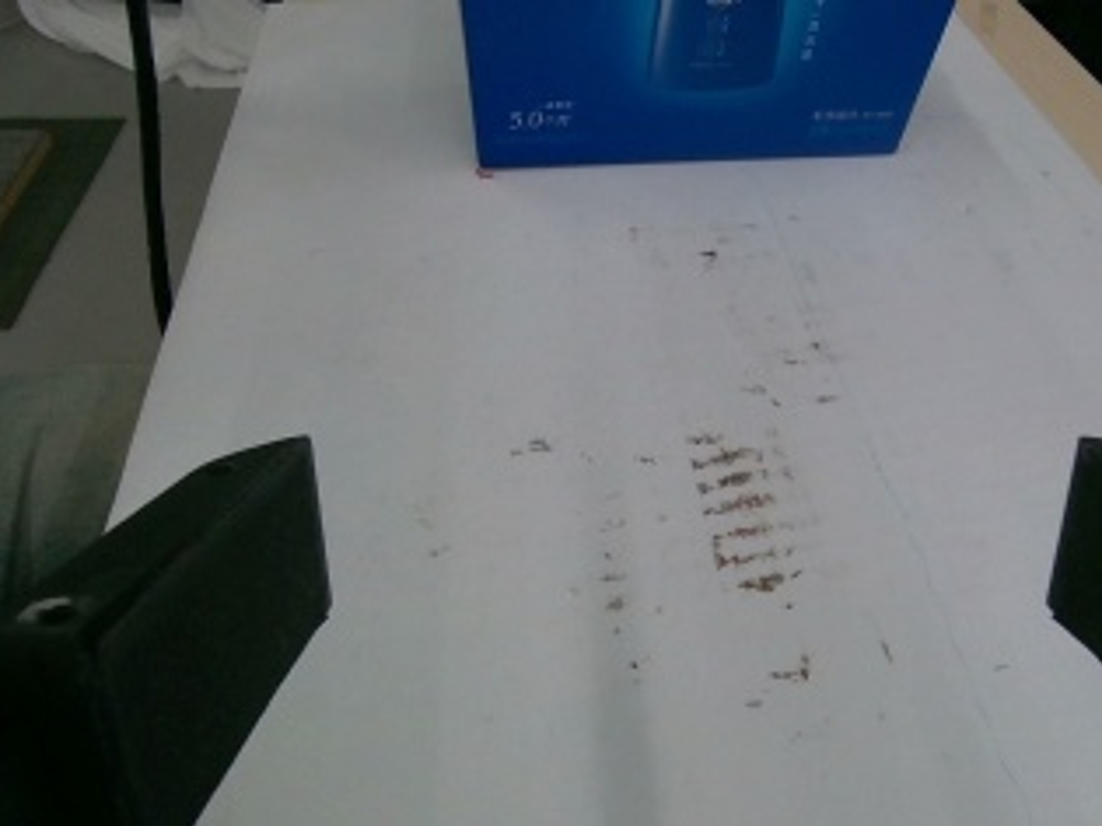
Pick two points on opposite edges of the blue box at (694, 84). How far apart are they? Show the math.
Real size: about 24.0 cm
Edge pixels: (470, 84), (918, 84)
Apparent size = 918 - 470 = 448 px
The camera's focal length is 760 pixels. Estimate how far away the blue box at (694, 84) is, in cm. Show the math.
Depth = focal length * real size / apparent size = 760 * 24.0 / 448 = 40.7 cm
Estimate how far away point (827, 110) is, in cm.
41.8
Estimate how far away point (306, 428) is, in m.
0.311
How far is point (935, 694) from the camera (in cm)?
25.4
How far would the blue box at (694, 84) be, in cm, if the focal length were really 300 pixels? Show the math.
Depth = focal length * real size / apparent size = 300 * 24.0 / 448 = 16.1 cm
